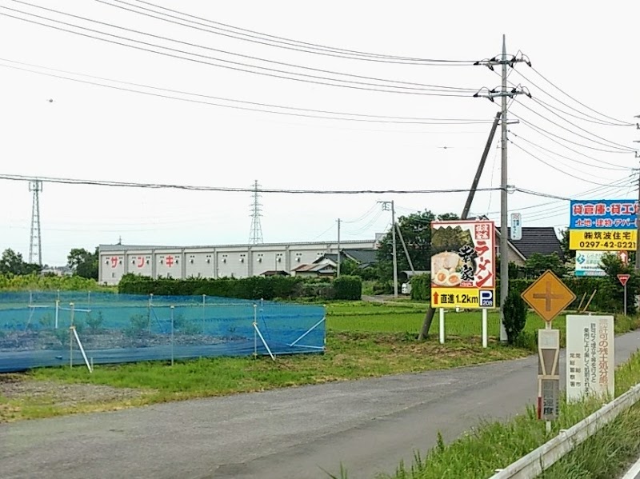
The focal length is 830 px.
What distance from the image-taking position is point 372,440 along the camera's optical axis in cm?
1175

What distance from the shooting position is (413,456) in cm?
1046

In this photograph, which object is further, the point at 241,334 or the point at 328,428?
the point at 241,334

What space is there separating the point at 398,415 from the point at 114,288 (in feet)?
216

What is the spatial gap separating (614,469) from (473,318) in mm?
37860

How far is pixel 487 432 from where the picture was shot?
980 cm

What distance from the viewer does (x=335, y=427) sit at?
12953mm

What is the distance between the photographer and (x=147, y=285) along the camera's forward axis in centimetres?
6956

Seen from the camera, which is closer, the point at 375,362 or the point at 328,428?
the point at 328,428

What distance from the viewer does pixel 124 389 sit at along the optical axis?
16875mm

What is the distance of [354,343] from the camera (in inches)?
1138

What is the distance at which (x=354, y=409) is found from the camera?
15.1m

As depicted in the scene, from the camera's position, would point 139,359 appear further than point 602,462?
Yes

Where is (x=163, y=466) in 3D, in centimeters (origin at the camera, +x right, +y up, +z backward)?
(-186, -270, -984)

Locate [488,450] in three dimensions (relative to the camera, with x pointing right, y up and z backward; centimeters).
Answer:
(181, -227, -889)

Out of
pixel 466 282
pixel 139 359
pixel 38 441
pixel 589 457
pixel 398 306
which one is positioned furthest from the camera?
pixel 398 306

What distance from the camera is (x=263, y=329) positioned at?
2305 cm

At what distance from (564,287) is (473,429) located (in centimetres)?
245

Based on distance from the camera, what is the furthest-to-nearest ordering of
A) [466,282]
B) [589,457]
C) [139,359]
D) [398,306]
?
[398,306]
[466,282]
[139,359]
[589,457]

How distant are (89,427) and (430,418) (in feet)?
18.2

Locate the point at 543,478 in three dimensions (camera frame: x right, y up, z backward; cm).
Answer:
(205, -219, -758)

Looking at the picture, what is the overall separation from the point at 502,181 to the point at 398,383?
40.6 feet

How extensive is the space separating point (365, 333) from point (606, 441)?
23231 millimetres
